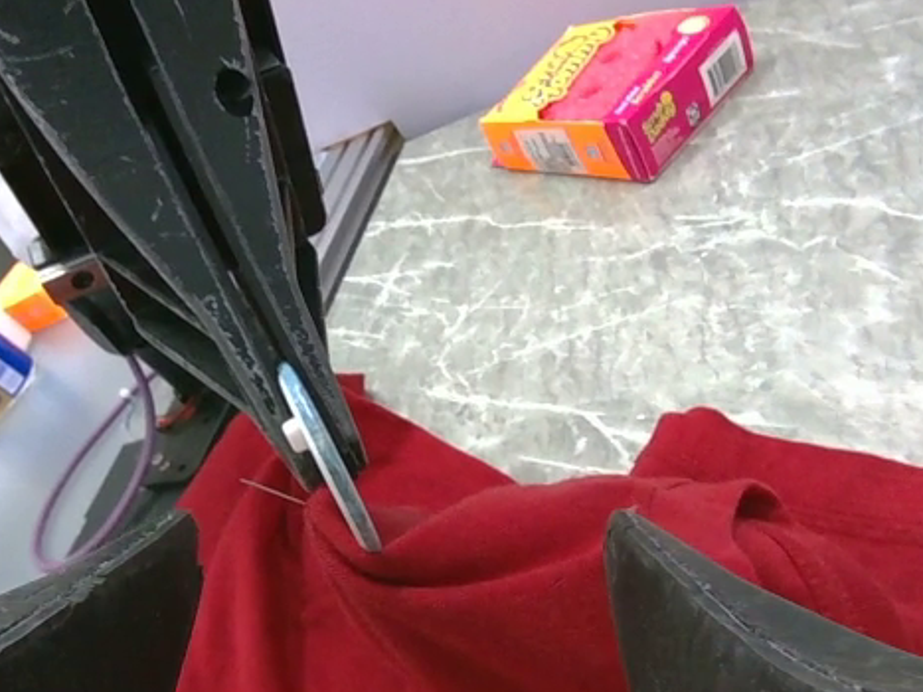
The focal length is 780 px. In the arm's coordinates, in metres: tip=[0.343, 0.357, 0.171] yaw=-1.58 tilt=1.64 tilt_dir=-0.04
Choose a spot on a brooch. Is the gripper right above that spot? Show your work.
Brooch: at (323, 453)
Going straight down, the gripper lands at: (449, 577)
Offset right in the picture ≈ -0.011 m
Offset up in the picture ≈ 0.015 m
Picture right, in the arm's axes = (cos(yaw), sin(yaw)) = (cos(-1.58), sin(-1.58)) = (-0.009, -1.000)
Picture up, in the arm's axes = (-sin(yaw), cos(yaw)) = (1.000, -0.009)
Move = offset right · picture right + offset up · picture up = -0.011 · (-0.009, -1.000) + 0.015 · (1.000, -0.009) = (0.015, 0.011) m
New position = tip + move = (0.343, 0.357) + (0.015, 0.011) = (0.358, 0.368) m
Length of the move = √(0.015² + 0.011²) = 0.019 m
Lined up (within 0.02 m)? 0.019 < 0.02, so yes
